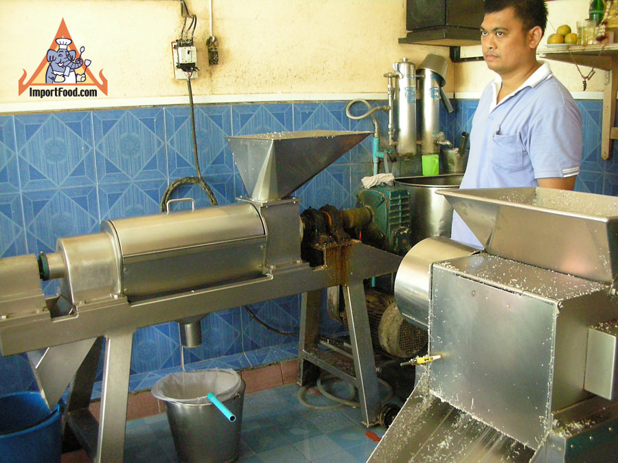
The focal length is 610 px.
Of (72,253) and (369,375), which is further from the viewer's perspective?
(369,375)

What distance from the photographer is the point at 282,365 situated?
357 centimetres

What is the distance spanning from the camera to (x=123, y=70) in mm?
3049

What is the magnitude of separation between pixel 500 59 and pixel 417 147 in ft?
5.66

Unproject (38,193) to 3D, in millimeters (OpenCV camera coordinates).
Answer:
(-1301, -185, 2928)

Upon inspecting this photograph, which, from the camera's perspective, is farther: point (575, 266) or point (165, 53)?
point (165, 53)

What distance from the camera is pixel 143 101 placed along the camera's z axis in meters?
3.11

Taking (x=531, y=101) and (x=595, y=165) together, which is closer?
(x=531, y=101)

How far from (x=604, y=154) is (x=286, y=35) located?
72.9 inches

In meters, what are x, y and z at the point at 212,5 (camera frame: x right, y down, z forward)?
(-0.51, -1.19, 3.21)

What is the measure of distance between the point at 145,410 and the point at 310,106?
1.93 m

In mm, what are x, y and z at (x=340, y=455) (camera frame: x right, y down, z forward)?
(145, 1040, 2824)

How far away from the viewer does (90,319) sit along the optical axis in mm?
2299

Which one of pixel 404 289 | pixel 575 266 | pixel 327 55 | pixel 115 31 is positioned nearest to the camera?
pixel 575 266

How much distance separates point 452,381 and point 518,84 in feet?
4.33

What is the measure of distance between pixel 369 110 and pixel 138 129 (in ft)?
4.71

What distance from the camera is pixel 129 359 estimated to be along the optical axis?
2391mm

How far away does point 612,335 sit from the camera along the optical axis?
1.15 meters

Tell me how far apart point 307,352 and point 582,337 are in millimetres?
2391

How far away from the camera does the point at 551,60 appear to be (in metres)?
3.54

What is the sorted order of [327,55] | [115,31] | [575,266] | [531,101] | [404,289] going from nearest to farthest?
[575,266] < [404,289] < [531,101] < [115,31] < [327,55]

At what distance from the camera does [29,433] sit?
94.7 inches

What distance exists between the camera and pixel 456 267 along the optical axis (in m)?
1.39
